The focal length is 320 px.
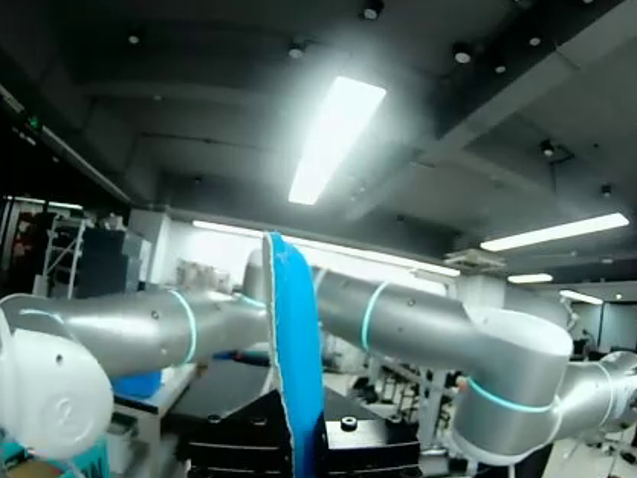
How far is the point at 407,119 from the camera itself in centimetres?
262.6

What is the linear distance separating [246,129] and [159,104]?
0.99 m

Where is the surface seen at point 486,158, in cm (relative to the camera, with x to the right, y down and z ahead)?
(156.1, -78.8, 266.3)

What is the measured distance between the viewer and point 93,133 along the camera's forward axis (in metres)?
2.84

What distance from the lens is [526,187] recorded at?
2.88 meters

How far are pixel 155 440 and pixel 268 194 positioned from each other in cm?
402.7

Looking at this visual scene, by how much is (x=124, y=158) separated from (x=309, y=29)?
2.91 metres

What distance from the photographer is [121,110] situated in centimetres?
298.1

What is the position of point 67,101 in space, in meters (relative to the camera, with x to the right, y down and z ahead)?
(-2.458, -1.484, 2.297)

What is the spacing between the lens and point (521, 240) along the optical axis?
3390 millimetres

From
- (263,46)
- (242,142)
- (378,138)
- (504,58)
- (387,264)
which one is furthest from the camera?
(387,264)

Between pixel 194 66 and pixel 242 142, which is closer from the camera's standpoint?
pixel 194 66

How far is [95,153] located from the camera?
304.8 cm

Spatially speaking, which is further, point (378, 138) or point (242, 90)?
point (378, 138)

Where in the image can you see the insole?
(294, 359)

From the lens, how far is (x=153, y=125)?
10.742ft

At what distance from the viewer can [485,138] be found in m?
2.70

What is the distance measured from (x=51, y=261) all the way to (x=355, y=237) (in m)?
4.26
